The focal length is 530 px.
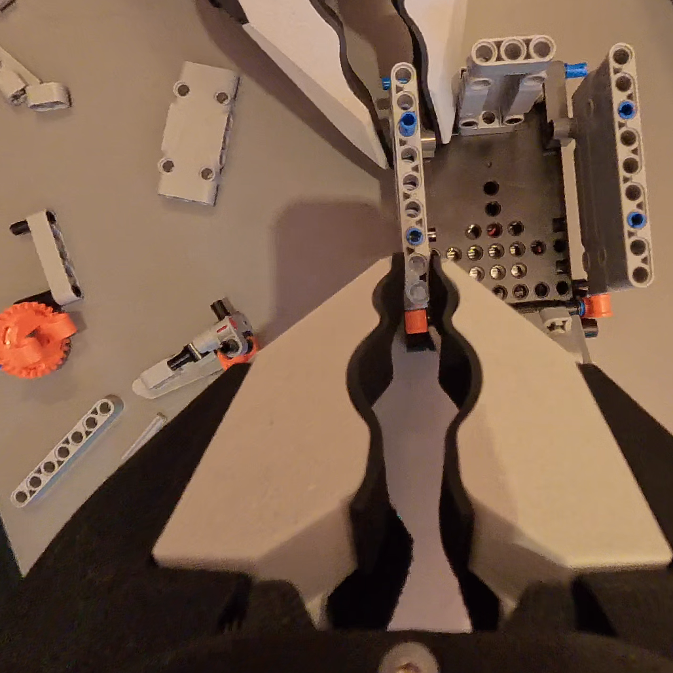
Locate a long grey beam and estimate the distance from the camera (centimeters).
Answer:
(410, 188), 15.1 centimeters

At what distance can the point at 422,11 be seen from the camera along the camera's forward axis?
0.485 feet

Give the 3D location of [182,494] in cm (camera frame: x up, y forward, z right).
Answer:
(-2.1, 7.6, -1.9)

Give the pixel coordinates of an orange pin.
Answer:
(414,322)

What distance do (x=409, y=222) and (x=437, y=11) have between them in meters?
0.063

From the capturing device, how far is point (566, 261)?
18.2 centimetres

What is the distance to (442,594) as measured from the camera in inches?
8.73

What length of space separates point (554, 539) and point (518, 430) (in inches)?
0.73

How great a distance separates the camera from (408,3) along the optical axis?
0.147 metres

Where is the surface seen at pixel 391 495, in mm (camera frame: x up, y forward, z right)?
(-66, 224, 26)

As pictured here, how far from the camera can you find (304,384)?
9.2 centimetres

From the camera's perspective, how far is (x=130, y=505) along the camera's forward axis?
0.075 m

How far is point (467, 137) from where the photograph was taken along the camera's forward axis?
18.6cm

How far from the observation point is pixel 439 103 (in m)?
0.168
